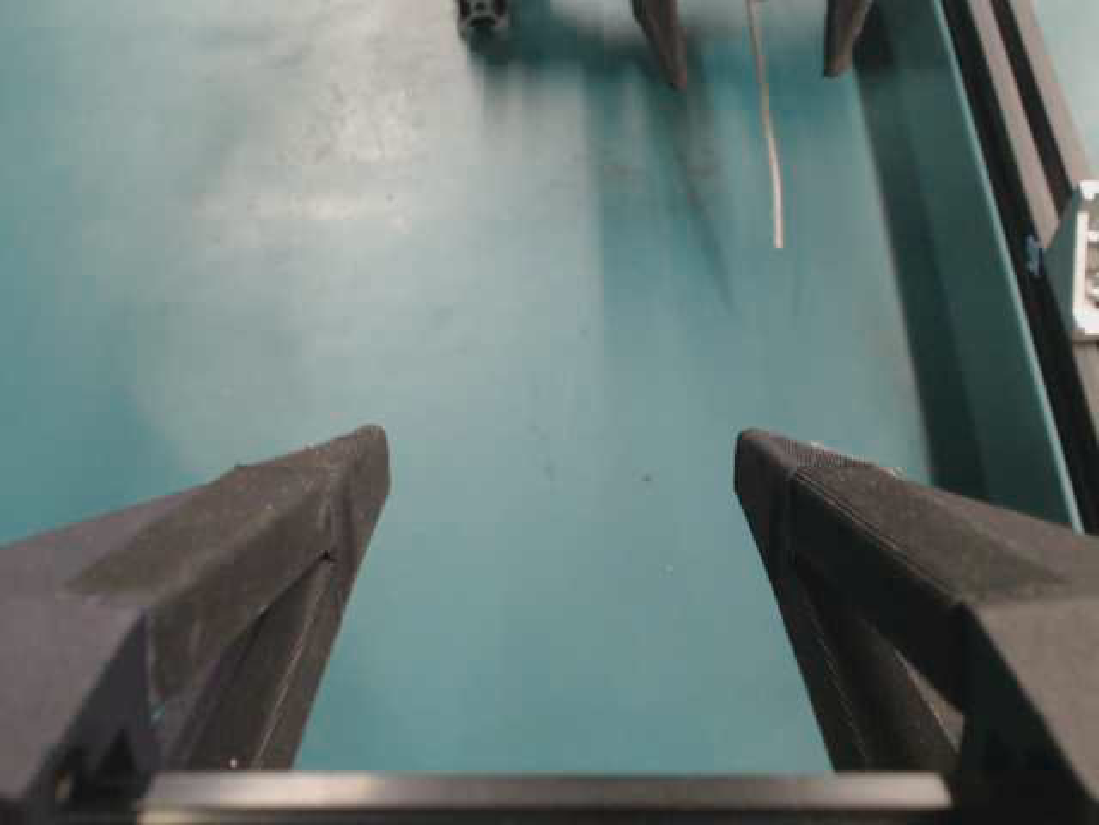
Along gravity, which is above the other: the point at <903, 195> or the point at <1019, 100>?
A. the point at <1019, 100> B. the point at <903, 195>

A

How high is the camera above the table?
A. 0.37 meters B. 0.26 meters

B

